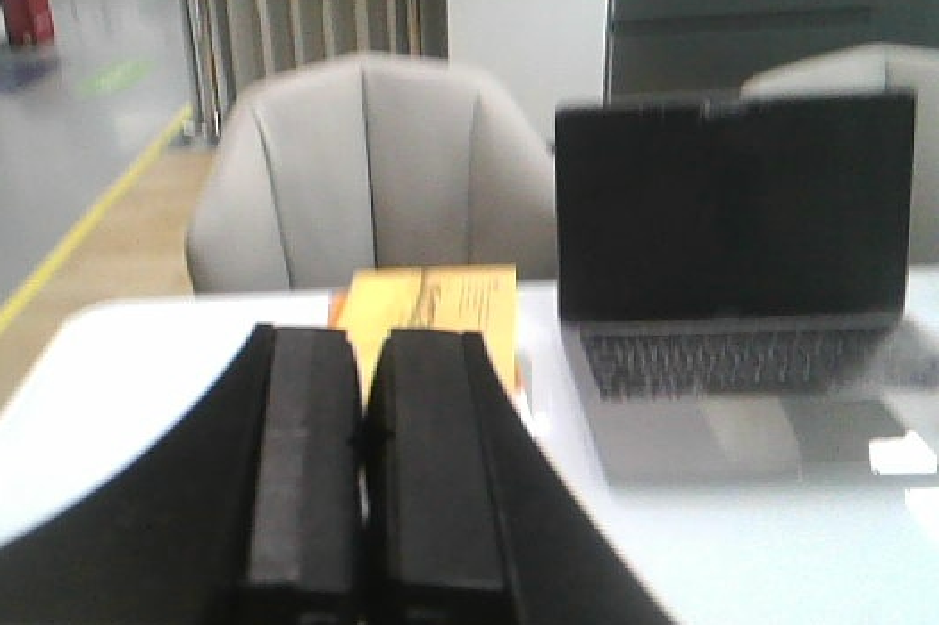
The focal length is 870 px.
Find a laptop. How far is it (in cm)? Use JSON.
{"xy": [738, 338], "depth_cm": 75.3}
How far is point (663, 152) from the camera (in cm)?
75.2
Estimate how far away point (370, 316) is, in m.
0.725
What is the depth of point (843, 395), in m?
0.673
